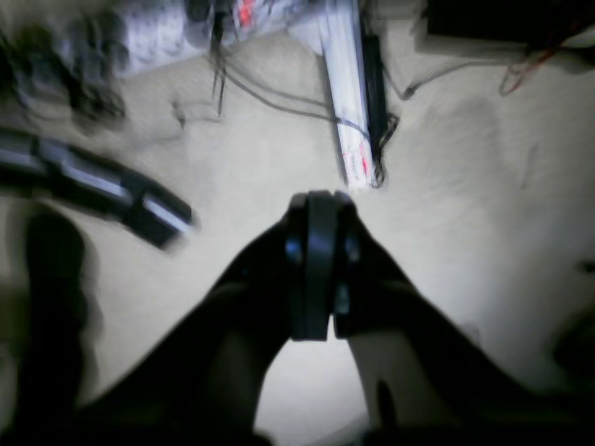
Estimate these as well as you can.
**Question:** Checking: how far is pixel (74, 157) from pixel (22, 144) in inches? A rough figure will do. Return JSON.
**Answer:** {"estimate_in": 3}

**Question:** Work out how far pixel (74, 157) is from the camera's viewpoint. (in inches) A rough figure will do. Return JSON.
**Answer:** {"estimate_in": 26}

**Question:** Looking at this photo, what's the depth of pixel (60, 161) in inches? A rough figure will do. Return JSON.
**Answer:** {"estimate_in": 26}

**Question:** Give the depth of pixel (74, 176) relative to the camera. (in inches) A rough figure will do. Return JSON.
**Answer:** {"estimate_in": 26}

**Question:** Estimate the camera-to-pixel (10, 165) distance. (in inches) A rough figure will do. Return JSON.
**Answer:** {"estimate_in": 25}

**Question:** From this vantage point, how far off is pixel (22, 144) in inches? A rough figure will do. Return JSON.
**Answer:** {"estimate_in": 25}

